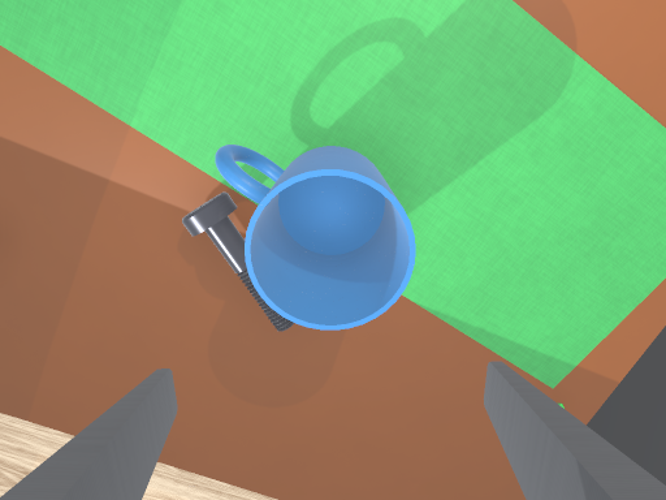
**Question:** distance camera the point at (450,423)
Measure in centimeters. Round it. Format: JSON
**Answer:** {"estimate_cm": 38}

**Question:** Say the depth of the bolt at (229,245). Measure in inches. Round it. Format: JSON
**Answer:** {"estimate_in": 11}

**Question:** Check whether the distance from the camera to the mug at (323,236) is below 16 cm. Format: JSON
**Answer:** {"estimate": false}

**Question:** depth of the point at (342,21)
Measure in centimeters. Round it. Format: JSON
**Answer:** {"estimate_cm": 27}

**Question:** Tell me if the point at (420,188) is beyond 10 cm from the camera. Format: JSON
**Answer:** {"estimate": true}

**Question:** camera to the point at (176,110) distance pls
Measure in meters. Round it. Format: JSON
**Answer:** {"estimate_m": 0.29}

